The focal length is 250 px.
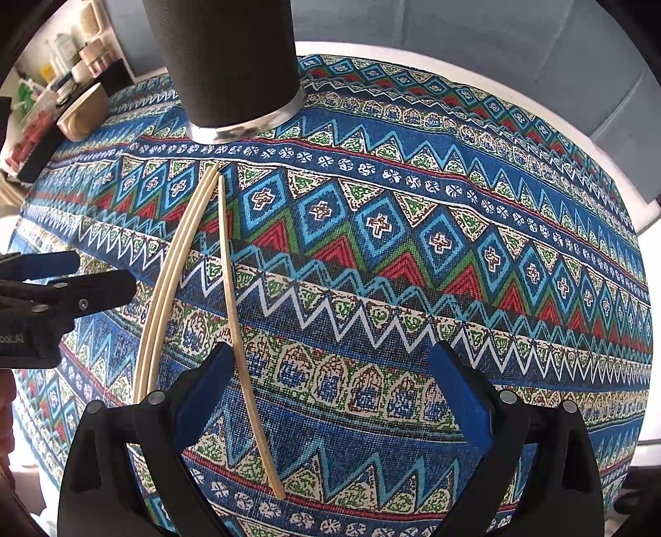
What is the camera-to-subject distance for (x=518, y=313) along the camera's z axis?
0.392 ft

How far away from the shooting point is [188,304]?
124 mm

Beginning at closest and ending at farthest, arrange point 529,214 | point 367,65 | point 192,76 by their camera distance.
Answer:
point 192,76 → point 529,214 → point 367,65

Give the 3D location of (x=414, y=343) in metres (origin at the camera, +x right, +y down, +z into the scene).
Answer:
(0.041, 0.033, 0.115)

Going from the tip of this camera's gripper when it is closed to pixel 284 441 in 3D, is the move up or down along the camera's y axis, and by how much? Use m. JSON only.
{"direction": "down", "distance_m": 0.042}

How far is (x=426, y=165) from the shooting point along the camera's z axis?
15.9 cm

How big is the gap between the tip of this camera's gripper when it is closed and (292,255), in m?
0.052

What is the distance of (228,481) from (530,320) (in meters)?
0.191

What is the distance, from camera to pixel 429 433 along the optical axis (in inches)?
3.90

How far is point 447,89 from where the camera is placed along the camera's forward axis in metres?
0.202

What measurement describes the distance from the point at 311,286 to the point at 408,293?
0.162 feet

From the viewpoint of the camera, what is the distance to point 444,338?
0.115m

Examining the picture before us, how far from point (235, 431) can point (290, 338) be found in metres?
0.056

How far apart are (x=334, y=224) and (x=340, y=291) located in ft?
0.127

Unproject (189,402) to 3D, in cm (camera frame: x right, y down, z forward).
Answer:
(-4.5, 4.1, 6.6)

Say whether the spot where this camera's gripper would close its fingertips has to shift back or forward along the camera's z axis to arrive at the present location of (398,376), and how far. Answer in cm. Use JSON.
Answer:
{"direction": "back", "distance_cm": 1.9}

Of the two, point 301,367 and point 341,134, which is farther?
point 341,134

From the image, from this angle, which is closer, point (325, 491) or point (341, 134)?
point (325, 491)

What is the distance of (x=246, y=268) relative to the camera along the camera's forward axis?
0.131 meters

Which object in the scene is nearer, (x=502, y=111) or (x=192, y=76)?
(x=192, y=76)

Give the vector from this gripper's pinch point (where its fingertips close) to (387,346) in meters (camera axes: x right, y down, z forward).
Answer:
(0.026, -0.003, -0.014)

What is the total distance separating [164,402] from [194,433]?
0.014 meters

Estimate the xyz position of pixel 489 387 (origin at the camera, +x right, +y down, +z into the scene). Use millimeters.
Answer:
(56, 40, 70)

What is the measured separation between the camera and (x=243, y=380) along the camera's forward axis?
0.109 metres

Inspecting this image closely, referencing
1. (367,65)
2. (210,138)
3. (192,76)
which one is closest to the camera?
(192,76)

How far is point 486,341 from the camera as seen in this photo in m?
0.115

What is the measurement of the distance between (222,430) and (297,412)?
0.041 m
